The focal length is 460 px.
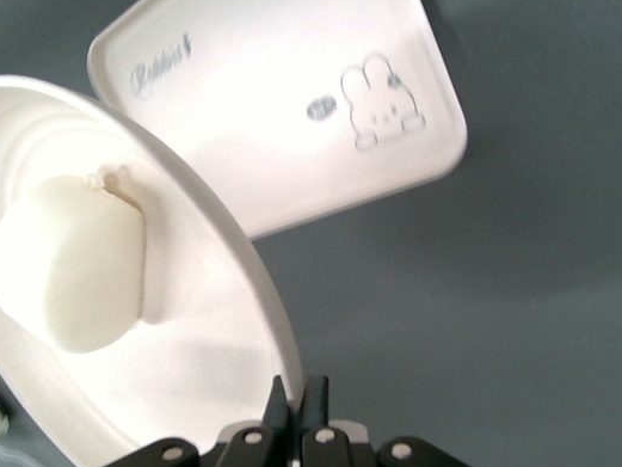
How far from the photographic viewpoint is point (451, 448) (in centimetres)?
47.1

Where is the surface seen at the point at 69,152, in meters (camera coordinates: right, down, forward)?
(-0.088, -0.030, 0.170)

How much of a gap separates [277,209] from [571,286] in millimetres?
248

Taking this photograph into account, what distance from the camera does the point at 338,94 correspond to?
352mm

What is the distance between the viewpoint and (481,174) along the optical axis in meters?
0.340

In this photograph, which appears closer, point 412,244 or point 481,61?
point 481,61

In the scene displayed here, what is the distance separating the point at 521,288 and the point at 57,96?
34.4cm

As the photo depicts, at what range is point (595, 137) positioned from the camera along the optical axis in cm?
30.0

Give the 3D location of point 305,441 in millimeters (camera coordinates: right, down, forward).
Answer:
(-2, 54, 117)

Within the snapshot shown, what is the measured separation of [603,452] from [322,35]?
16.93 inches

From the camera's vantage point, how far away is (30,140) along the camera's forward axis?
0.566 ft

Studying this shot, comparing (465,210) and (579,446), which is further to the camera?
(579,446)

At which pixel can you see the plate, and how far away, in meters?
[201, 354], 0.180 meters

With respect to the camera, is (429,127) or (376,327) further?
(376,327)

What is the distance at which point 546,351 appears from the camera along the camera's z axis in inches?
15.01

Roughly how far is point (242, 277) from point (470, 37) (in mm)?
256

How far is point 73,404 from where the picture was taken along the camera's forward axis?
0.226 m

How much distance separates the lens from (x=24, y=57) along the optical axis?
472 mm
